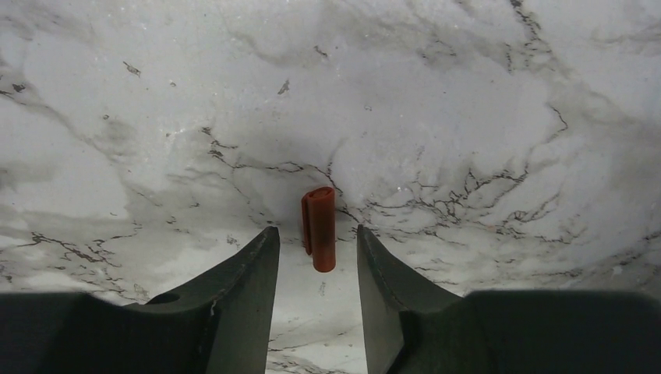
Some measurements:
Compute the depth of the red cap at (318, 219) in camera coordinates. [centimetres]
14.8
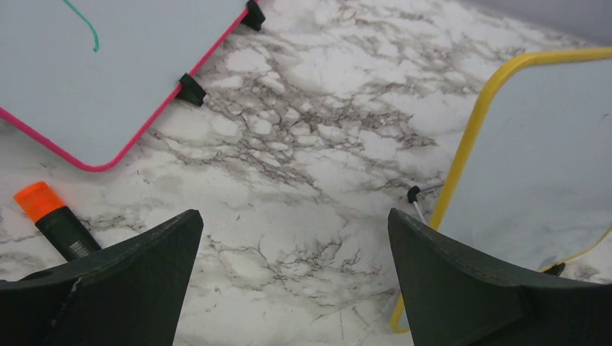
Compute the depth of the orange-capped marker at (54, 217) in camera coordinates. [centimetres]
27.5
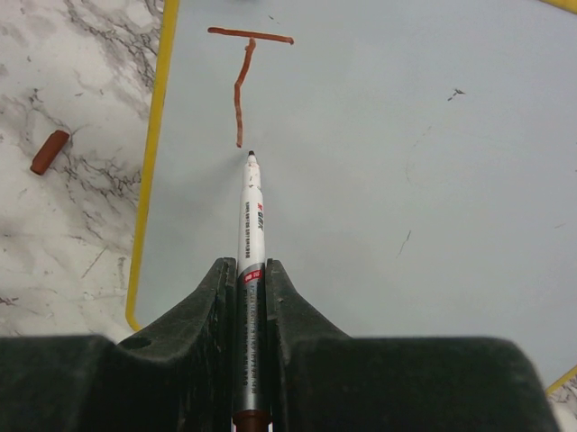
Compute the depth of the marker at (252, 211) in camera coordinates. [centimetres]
15.6
